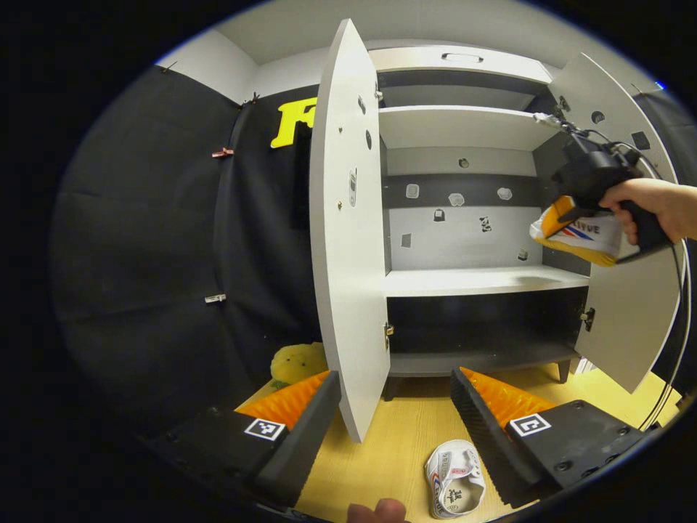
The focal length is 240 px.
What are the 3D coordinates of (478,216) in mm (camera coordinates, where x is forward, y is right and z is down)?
(611, 387, -157)

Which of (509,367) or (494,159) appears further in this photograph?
(494,159)

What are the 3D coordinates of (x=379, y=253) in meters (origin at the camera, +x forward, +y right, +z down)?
(0.399, 0.053, -0.016)

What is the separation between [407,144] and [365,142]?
0.394 metres

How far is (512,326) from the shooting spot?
0.513 m

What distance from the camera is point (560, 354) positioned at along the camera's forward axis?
31.1 cm

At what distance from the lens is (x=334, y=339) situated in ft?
0.669

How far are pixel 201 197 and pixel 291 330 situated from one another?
76.2 centimetres

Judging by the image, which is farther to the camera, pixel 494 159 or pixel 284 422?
pixel 494 159

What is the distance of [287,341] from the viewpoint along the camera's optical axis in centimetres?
96.0

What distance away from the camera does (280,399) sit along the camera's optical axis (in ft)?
0.359

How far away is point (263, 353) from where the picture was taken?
3.163 feet

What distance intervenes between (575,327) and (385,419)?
0.512 m

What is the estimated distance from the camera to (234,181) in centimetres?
93.7

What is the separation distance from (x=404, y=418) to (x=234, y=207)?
3.516 ft

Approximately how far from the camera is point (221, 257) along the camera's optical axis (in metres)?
0.914

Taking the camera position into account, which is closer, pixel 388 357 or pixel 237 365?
pixel 388 357
